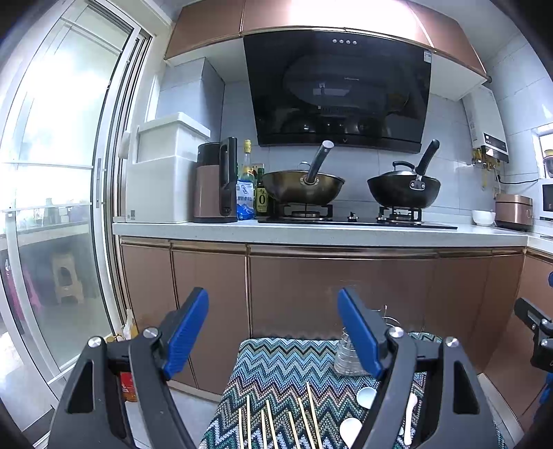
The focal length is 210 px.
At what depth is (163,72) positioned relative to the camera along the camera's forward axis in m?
0.779

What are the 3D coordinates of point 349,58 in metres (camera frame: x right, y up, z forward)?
(0.315, 0.729, 0.620)

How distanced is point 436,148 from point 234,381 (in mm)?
780

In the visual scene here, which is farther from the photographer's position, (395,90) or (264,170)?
(264,170)

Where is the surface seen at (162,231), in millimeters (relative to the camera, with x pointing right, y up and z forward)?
(-351, 2, 604)

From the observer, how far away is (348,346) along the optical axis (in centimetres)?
40.1

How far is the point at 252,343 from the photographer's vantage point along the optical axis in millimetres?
555

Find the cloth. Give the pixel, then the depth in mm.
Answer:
(276,366), 459 mm

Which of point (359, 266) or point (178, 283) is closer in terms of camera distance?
point (359, 266)

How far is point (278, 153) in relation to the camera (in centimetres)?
108.2

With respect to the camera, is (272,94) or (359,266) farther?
(272,94)

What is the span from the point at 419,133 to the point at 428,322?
908 mm

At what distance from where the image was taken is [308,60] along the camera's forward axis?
25.82 inches

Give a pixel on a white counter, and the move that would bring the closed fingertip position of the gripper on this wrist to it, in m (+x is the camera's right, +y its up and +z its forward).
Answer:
(311,229), offset (0.095, 0.042, 0.399)

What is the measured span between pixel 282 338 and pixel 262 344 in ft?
0.223

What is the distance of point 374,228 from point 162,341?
1.787 feet

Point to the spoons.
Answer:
(366, 395)

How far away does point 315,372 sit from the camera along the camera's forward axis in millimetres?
428

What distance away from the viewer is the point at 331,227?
0.531m

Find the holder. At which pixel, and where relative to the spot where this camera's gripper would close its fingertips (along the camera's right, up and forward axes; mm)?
(349,359), offset (170, -249, 263)

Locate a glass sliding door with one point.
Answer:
(52,207)

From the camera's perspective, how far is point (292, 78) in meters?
0.704
